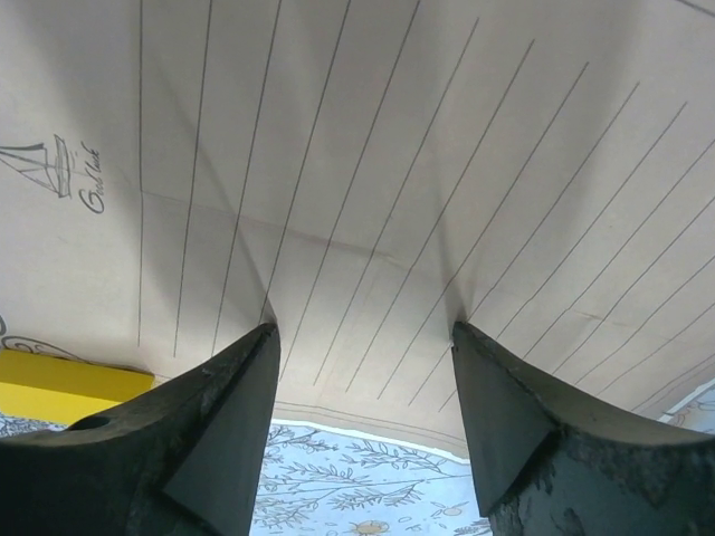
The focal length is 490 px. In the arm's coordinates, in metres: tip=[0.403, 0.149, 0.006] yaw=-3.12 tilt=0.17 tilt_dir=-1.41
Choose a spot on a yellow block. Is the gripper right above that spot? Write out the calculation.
Yellow block: pixel (45, 388)
Spot straight below the gripper: (365, 328)
Offset right in the picture ≈ -0.103 m
Offset up in the picture ≈ -0.017 m
Picture right, in the arm's axes = (cos(yaw), sin(yaw)) = (cos(-3.12), sin(-3.12)) = (-1.000, -0.022)
Picture up, in the arm's axes = (-sin(yaw), cos(yaw)) = (0.022, -1.000)
Move = offset right × picture right + offset up × picture up = -0.103 × (-1.000, -0.022) + (-0.017) × (0.022, -1.000) = (0.103, 0.019) m
New position = tip + move = (0.403, 0.149) + (0.103, 0.019) = (0.506, 0.168) m
Distance to move = √(0.103² + 0.019²) = 0.105 m
Lined up (within 0.02 m)? 0.105 ≥ 0.02, so no
